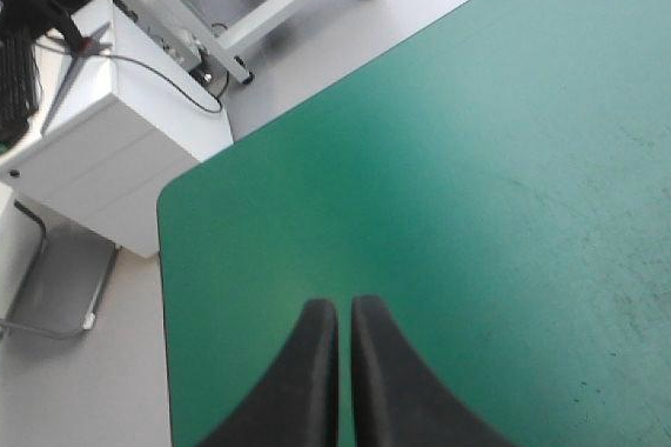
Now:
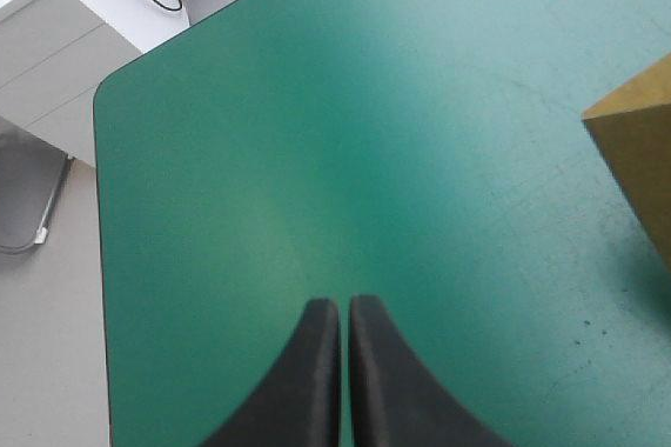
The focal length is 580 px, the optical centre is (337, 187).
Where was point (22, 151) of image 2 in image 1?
[73, 243]
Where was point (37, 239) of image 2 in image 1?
[85, 324]
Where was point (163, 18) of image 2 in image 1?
[206, 120]
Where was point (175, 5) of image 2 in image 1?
[216, 107]
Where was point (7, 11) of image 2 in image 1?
[72, 123]
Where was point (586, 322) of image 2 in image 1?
[583, 383]
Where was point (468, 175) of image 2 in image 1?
[477, 259]
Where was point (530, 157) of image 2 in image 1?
[528, 242]
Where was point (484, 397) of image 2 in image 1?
out of view
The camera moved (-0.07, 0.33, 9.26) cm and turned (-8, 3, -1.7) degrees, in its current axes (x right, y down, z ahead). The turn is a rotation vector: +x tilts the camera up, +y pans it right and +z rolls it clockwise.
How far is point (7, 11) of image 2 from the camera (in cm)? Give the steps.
In image 1: (72, 123)
Lens distortion: small
With the camera's turn undone = (72, 123) rotated by (8, -3, 1.7) degrees = (30, 28)
Parallax in x = 30 − 7 = 23 px
Pixels from centre = 30 − 337 = -307 px
Depth = (focal length × move right − pixels from centre × move ahead) ÷ parallax = (580 × (-0.07) − (-307) × 9.26) ÷ 23 = (-40.6 − (-2842.82)) ÷ 23 = 2802.22 ÷ 23 = 121.8 cm
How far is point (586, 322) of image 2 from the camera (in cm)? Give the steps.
In image 1: (583, 383)
Lens distortion: small
With the camera's turn undone = (583, 383) rotated by (8, -3, 1.7) degrees = (535, 300)
Parallax in x = 535 − 586 = -51 px
Pixels from centre = 535 − 337 = 198 px
Depth = (focal length × move right − pixels from centre × move ahead) ÷ parallax = (580 × (-0.07) − 198 × 9.26) ÷ (-51) = (-40.6 − 1833.48) ÷ (-51) = -1874.08 ÷ (-51) = 36.7 cm
